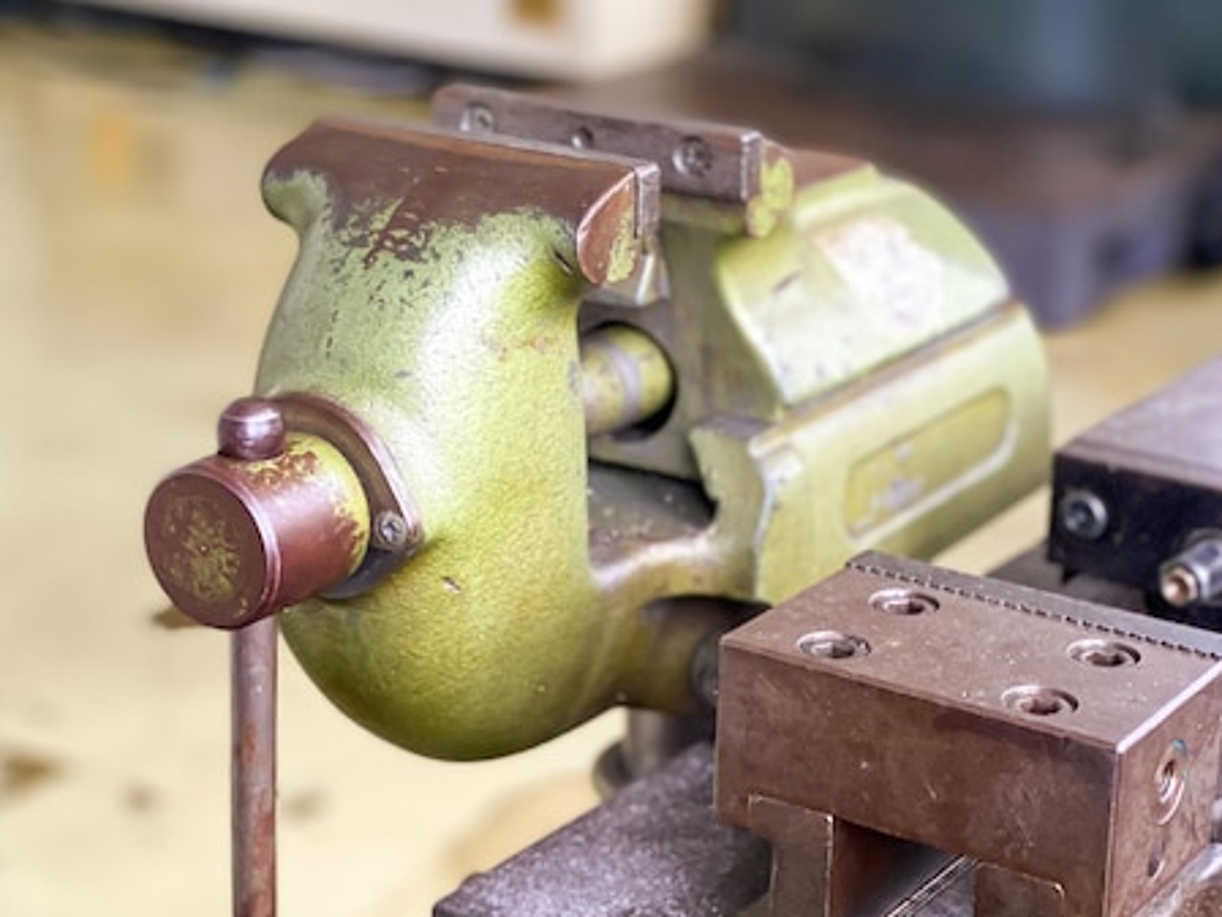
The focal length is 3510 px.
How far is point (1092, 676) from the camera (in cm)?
98.3
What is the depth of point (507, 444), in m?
1.054
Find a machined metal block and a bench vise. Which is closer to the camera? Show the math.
Machined metal block: at (983, 725), depth ≈ 95.6 cm
Bench vise: at (570, 439), depth ≈ 108.0 cm
Depths: 95.6 < 108.0
Closer to the camera: machined metal block
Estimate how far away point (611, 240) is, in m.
1.057
